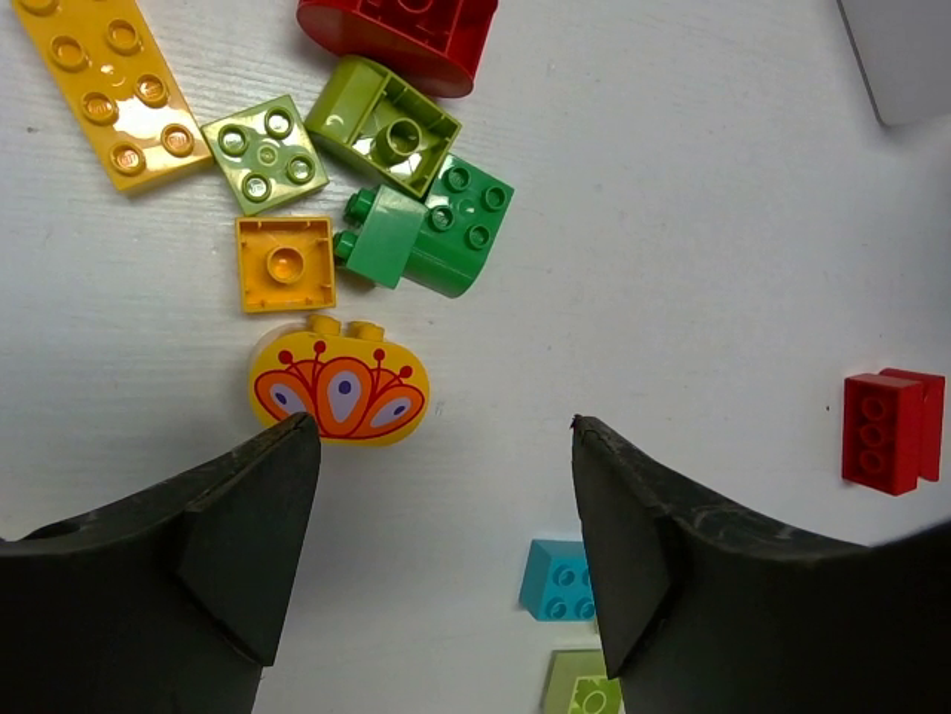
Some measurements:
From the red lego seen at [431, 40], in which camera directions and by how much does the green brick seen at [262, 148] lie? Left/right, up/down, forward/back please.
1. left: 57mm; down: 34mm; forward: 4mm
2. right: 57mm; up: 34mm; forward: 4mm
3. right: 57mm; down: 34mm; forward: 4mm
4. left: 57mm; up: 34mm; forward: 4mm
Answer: 1
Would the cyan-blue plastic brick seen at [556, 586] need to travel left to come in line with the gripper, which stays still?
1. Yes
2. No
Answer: 1
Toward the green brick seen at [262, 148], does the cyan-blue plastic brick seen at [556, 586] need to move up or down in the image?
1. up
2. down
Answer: 1
